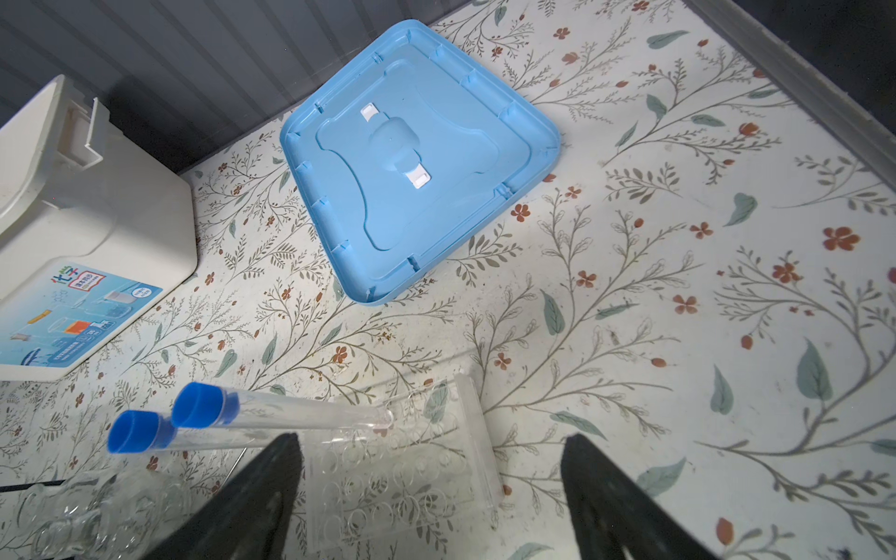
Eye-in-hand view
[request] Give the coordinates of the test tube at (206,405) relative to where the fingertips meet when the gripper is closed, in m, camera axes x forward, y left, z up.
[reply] (0.028, 0.086, 0.002)
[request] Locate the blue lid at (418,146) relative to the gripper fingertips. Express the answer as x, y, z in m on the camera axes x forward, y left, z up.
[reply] (0.257, 0.013, 0.182)
